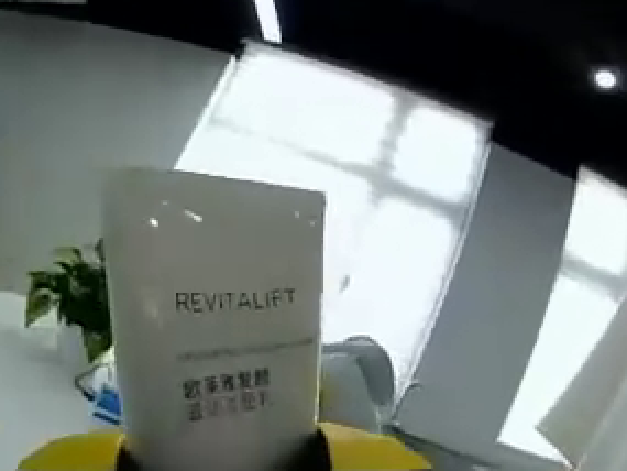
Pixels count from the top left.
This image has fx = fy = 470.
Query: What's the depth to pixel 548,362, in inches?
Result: about 100.8 inches
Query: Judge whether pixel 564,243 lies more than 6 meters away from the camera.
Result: nope
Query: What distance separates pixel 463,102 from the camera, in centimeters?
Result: about 294.0 centimeters
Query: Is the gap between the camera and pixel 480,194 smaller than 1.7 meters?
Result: nope
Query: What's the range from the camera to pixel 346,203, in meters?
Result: about 2.760 meters
